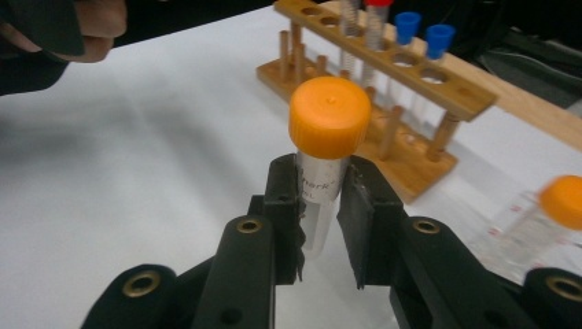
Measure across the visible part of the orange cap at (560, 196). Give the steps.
Actual span: about 1.9 cm
Endpoints: (560, 177), (560, 224)
Span in the image = 224 - 177 = 47 px
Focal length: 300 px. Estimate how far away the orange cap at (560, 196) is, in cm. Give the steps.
Depth = focal length * actual span / span in the image = 300 * 1.9 / 47 = 12.1 cm
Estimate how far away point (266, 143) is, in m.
0.304
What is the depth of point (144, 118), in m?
0.327
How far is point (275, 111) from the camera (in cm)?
33.7
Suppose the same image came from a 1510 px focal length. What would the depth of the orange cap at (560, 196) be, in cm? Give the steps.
Depth = focal length * actual span / span in the image = 1510 * 1.9 / 47 = 61.0 cm
